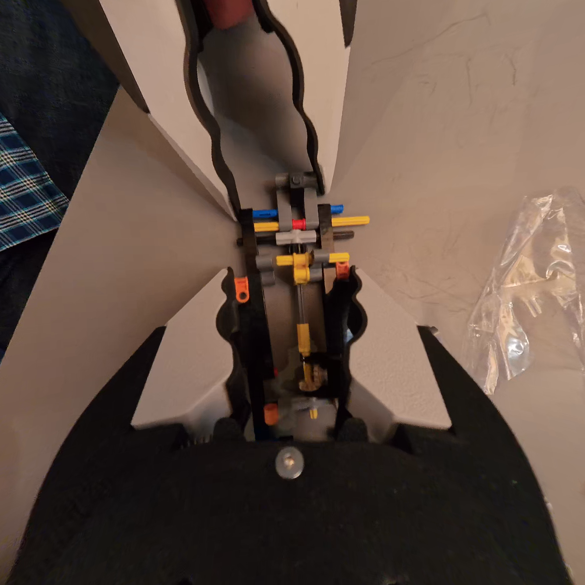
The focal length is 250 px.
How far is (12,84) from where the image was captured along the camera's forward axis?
0.189 m

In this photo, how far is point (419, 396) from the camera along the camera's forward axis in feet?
0.218

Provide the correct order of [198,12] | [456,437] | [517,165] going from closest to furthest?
[456,437], [198,12], [517,165]

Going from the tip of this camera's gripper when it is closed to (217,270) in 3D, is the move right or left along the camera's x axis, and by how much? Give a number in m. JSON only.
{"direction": "left", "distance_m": 0.049}

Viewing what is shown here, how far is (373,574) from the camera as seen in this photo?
0.037 meters

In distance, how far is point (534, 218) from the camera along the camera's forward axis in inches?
5.87

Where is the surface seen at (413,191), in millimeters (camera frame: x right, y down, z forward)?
(76, -63, 153)

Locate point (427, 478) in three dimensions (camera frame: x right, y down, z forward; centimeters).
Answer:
(2.6, 3.6, 4.7)

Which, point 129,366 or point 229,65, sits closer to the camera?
point 129,366

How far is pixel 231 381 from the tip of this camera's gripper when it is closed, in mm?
93

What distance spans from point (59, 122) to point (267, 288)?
0.760 feet

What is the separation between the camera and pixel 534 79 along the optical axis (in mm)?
151

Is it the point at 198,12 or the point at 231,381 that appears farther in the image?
the point at 198,12

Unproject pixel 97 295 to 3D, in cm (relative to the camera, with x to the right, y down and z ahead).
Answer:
(-12.6, 0.2, 15.9)

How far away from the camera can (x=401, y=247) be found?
153 mm

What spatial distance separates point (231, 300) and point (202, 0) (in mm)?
145

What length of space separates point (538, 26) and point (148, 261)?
0.284 m

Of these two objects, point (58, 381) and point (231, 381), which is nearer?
point (231, 381)

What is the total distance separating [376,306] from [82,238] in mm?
186

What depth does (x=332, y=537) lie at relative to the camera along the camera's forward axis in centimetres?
4.0

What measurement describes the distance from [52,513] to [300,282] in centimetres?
11.8

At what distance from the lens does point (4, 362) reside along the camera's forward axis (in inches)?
6.30

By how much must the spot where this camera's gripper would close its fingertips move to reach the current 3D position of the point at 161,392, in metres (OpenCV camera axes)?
(-0.036, 0.042, -0.086)

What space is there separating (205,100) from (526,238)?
214mm

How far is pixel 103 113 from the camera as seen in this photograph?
0.689ft

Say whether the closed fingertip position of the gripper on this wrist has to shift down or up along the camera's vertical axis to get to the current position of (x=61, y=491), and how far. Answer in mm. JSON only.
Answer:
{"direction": "down", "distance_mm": 54}

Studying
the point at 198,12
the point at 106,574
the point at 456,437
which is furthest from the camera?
the point at 198,12
